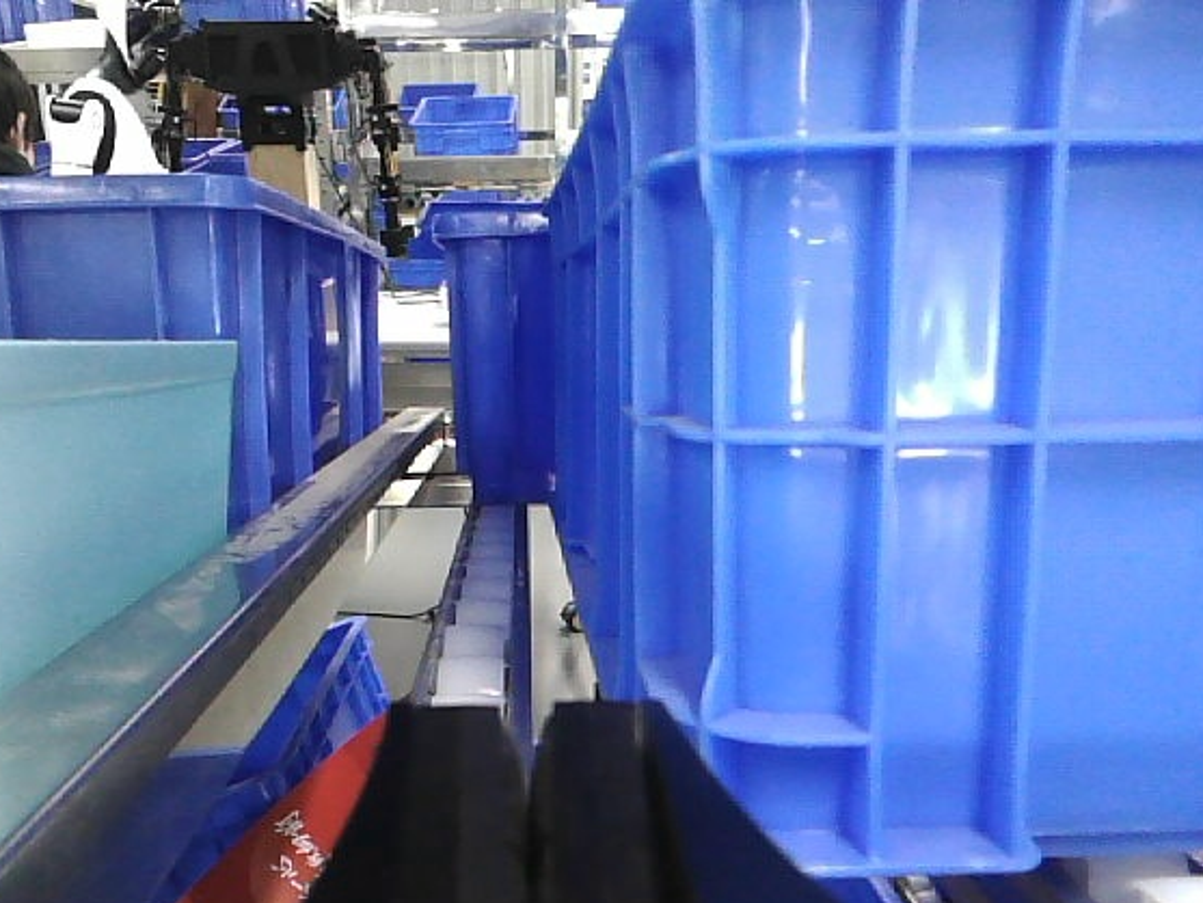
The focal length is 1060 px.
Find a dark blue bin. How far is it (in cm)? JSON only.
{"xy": [493, 243], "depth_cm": 58.3}
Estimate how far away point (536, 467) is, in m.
0.621
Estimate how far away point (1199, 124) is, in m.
0.190
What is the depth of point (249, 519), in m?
0.501
